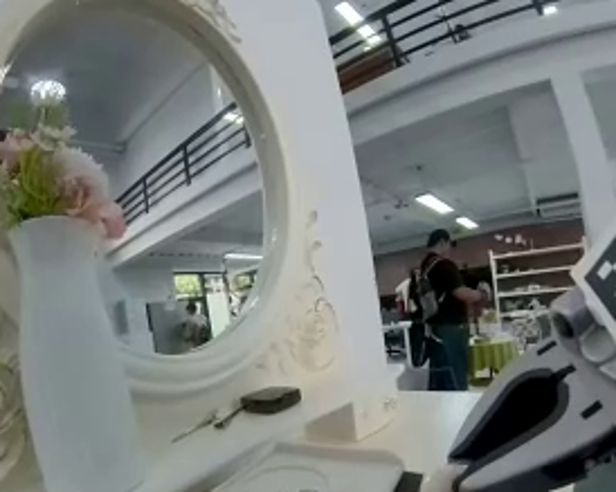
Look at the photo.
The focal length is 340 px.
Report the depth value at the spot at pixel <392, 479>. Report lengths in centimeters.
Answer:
22.6 cm.
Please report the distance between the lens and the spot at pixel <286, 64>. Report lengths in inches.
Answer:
That's 30.7 in.
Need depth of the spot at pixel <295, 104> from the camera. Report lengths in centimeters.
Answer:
It's 75.6 cm away.
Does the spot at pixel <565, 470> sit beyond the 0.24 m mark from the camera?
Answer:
No
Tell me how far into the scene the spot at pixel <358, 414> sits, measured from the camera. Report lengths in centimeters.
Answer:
I'd say 47.6 cm.
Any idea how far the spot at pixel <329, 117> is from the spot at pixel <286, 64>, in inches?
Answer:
I'd say 7.6 in.
